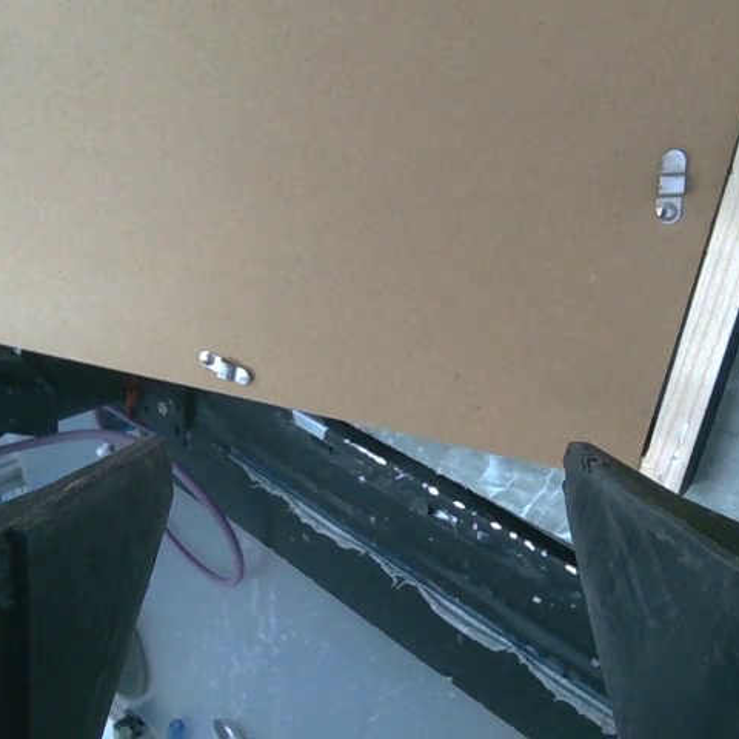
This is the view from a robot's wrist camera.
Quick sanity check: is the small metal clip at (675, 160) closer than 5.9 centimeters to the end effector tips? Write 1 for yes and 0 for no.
0
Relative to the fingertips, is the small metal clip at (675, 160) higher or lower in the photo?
higher
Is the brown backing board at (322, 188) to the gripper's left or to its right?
left
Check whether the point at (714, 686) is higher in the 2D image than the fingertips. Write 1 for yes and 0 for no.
0
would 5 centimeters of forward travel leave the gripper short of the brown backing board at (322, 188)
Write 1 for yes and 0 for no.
1
